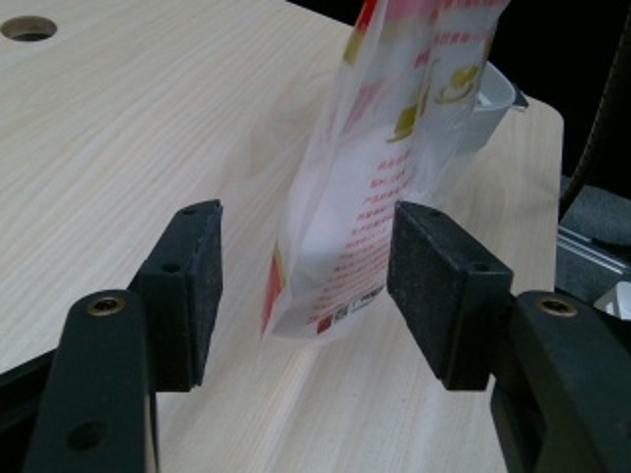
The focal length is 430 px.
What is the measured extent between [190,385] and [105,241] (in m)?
0.215

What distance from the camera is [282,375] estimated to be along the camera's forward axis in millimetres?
242

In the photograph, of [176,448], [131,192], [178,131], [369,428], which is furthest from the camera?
[178,131]

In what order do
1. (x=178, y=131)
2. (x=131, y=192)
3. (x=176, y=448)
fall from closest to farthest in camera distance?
(x=176, y=448) → (x=131, y=192) → (x=178, y=131)

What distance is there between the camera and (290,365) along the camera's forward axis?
0.246 metres

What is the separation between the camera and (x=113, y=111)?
1.121 feet

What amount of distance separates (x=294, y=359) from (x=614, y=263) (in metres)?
1.352

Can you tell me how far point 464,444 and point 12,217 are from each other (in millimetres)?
306

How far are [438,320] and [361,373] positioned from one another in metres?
0.177

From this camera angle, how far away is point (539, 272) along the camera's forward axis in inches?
13.32

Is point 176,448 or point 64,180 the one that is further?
point 64,180

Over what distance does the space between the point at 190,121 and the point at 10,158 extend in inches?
5.42

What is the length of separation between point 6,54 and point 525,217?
474mm

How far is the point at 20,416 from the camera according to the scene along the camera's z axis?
0.199 feet

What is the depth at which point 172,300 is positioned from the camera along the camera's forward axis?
0.077 m

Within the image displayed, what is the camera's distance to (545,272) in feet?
1.114

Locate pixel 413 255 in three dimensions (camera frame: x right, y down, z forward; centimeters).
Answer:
(2.2, 0.4, 10.2)

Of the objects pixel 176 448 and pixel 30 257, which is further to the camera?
pixel 30 257

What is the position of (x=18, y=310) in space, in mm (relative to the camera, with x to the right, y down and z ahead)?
(-167, 42, 226)

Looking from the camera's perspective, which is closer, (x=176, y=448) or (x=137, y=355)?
(x=137, y=355)

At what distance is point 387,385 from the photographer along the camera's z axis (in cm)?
25.3

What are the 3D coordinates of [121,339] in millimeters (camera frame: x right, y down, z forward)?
(-30, 16, 63)

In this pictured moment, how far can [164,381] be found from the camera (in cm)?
8.2
